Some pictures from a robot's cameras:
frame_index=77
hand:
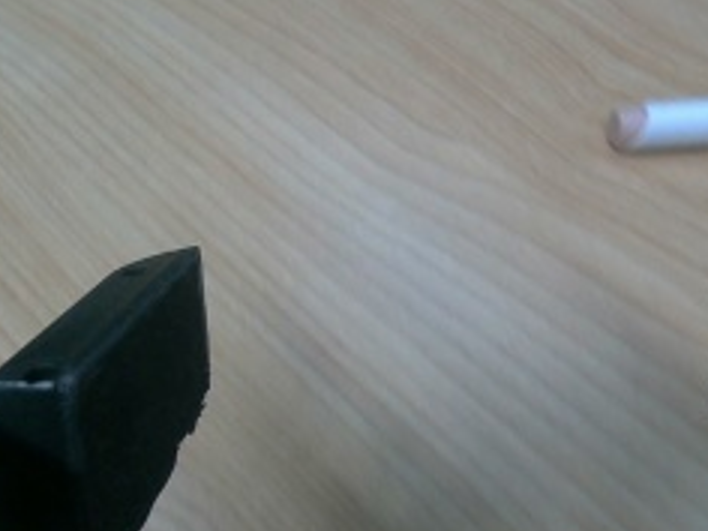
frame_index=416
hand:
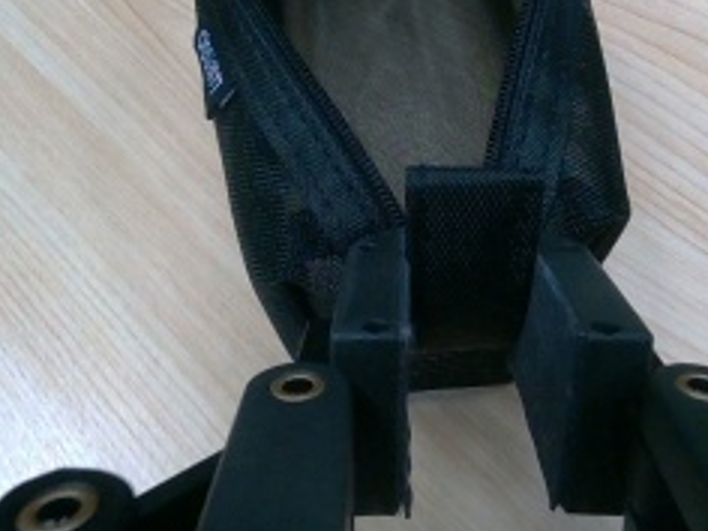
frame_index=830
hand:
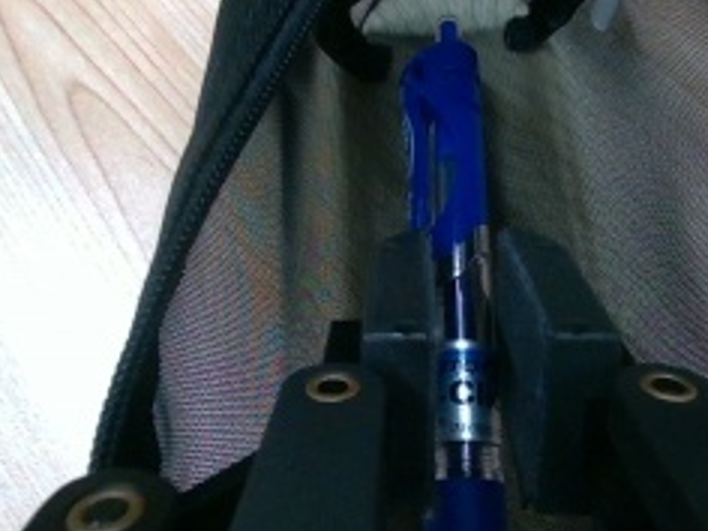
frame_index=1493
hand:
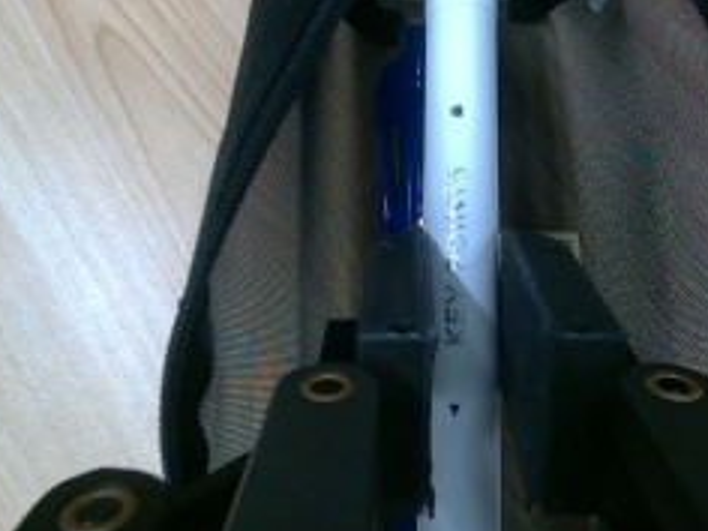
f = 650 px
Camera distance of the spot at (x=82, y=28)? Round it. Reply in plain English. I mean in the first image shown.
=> The spot at (x=82, y=28) has a depth from the camera of 9 inches.
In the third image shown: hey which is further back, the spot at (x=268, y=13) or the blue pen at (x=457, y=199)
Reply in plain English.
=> From the camera's viewpoint, the farther of the spot at (x=268, y=13) and the blue pen at (x=457, y=199) is the blue pen at (x=457, y=199).
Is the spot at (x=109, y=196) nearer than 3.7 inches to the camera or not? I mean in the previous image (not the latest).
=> nope
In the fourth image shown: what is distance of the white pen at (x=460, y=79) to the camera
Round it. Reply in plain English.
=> The range from the camera to the white pen at (x=460, y=79) is 4 inches.
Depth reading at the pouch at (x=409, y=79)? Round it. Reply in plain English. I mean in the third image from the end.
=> The photo places the pouch at (x=409, y=79) at a depth of 8 inches.
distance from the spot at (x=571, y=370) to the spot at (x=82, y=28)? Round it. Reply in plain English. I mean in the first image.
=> The direct distance between the spot at (x=571, y=370) and the spot at (x=82, y=28) works out to 8 inches.
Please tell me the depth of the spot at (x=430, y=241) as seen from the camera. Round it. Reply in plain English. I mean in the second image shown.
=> From where the picture was taken, the spot at (x=430, y=241) is about 4 inches away.
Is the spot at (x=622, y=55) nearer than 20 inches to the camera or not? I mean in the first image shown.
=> yep
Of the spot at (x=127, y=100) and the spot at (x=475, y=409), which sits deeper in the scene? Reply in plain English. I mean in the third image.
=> Of the spot at (x=127, y=100) and the spot at (x=475, y=409), the camera is farther from the spot at (x=127, y=100).
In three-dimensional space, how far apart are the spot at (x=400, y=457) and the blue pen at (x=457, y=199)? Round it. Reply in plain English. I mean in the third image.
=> distance from the spot at (x=400, y=457) to the blue pen at (x=457, y=199) is roughly 2 inches
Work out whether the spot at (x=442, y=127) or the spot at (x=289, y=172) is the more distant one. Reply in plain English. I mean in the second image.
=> For the spot at (x=442, y=127) versus the spot at (x=289, y=172), the deeper object is the spot at (x=442, y=127).
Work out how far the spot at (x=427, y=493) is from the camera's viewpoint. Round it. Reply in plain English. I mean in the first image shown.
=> The range from the camera to the spot at (x=427, y=493) is 5 inches.
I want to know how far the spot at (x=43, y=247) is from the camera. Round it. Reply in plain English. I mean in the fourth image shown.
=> Relative to the camera, the spot at (x=43, y=247) sits at a depth of 7 inches.
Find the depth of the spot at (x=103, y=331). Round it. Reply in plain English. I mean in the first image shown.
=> From the lens, the spot at (x=103, y=331) is about 3 inches away.
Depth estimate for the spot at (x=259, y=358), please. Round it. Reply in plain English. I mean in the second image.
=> The spot at (x=259, y=358) has a depth from the camera of 6 inches.
